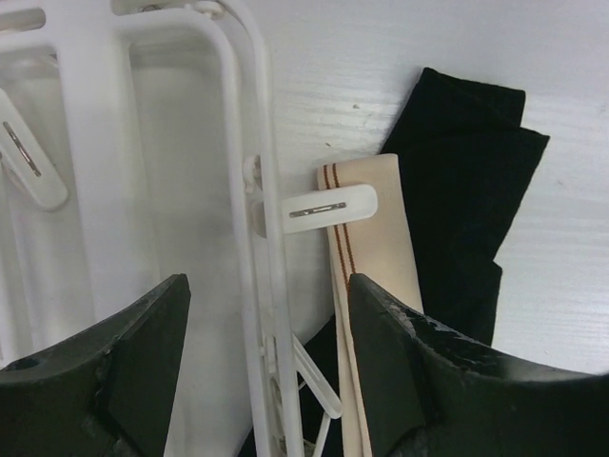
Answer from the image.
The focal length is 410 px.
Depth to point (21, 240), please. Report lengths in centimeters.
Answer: 18.3
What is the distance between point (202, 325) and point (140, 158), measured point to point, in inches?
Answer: 3.3
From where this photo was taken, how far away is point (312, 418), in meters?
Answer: 0.190
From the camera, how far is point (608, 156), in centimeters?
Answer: 19.7
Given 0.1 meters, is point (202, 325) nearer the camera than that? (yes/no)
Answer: no
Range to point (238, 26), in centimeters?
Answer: 14.8
